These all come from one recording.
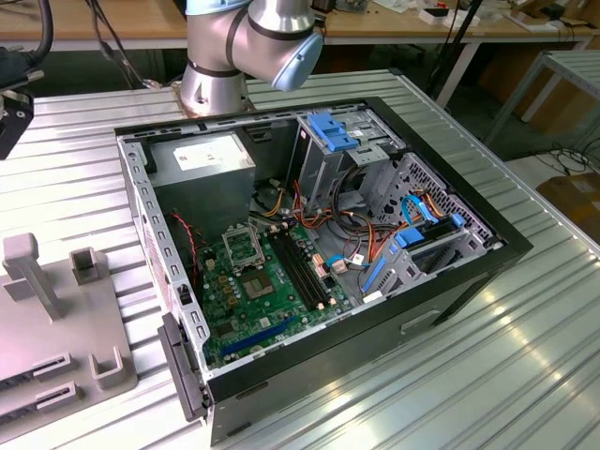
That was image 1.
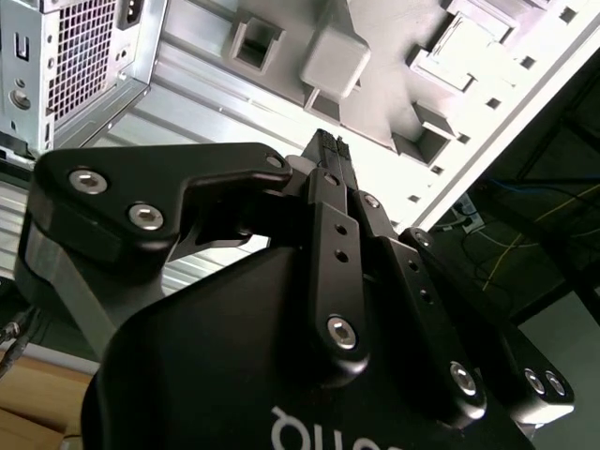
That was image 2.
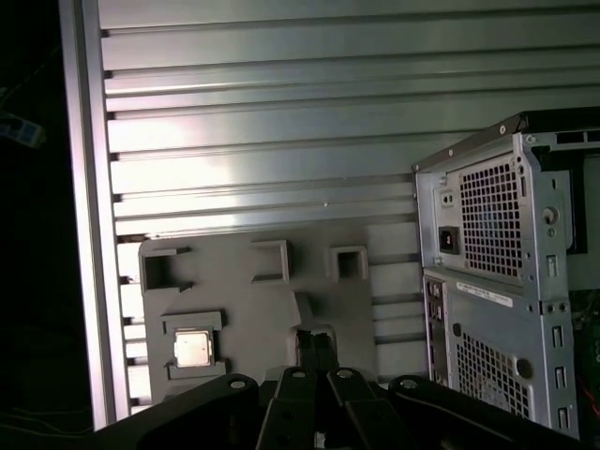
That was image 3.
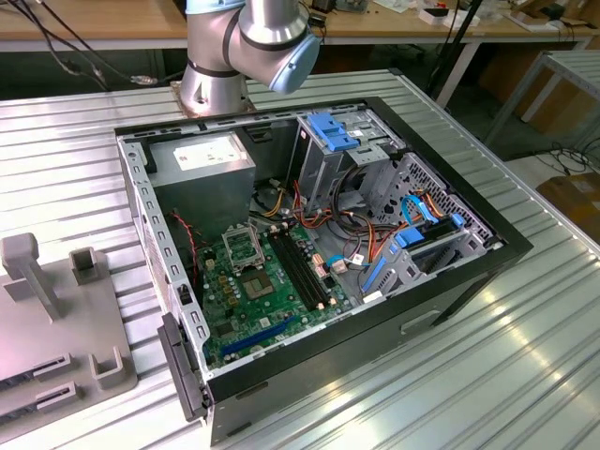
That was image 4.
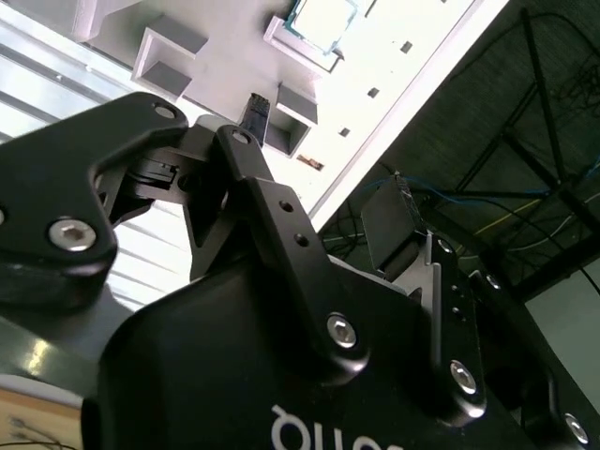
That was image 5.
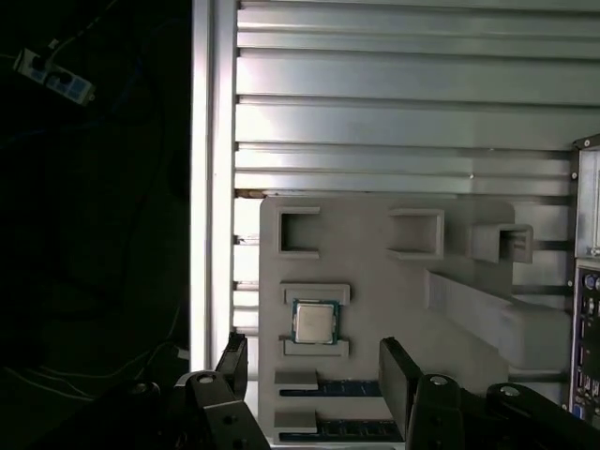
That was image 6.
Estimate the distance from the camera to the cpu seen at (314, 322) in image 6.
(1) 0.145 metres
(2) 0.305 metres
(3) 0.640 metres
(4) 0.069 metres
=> (2)
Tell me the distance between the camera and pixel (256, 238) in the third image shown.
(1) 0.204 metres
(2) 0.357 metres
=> (2)
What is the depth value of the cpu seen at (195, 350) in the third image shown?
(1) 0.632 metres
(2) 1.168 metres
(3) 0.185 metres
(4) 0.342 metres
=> (4)
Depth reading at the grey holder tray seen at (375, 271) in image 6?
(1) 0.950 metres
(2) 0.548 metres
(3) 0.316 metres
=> (3)
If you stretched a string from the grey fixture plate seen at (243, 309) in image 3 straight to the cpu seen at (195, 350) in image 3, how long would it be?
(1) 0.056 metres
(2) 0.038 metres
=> (1)
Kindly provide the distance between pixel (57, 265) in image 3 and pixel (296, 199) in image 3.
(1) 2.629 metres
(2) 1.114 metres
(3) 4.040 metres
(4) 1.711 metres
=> (2)
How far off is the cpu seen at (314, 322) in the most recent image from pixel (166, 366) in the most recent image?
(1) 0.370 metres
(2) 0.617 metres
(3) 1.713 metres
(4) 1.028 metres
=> (4)
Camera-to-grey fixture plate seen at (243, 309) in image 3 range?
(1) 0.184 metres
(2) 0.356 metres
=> (2)
